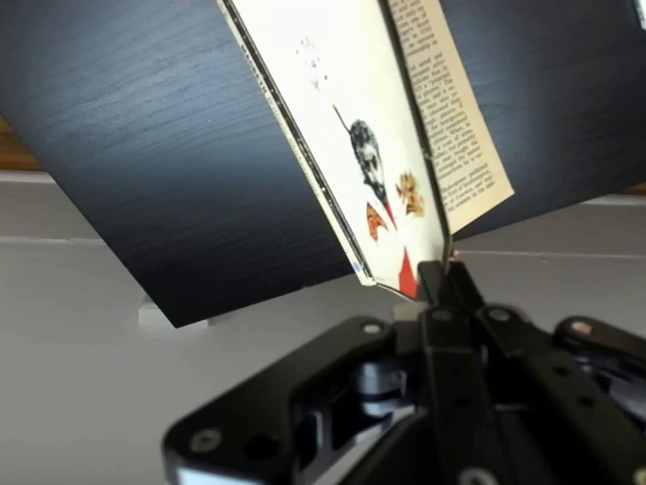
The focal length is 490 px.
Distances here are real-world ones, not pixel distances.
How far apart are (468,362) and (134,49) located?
286 millimetres

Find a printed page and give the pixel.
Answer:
[453,128]

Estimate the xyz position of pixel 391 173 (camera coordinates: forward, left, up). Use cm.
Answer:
(16.9, -2.4, 2.4)

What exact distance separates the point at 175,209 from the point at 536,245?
0.622 metres

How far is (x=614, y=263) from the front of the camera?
0.748m

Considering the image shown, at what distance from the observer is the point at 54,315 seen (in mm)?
612

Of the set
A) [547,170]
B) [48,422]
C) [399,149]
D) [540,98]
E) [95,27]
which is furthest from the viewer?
[48,422]

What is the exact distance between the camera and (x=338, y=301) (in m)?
0.630

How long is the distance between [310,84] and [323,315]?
0.477 metres

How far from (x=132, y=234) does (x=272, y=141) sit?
0.134 meters

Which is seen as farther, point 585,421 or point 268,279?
point 268,279

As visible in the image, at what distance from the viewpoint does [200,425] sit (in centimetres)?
9.0

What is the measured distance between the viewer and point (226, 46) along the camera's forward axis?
0.302 metres

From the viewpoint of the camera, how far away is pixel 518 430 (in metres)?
0.088

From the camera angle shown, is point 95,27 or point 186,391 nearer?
point 95,27

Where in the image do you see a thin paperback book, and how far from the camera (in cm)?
(346, 101), 15.6 cm

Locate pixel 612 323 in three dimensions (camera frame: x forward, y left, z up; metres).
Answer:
(0.658, -0.398, -0.112)

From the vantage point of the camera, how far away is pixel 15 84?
316 millimetres

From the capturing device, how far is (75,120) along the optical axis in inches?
12.97
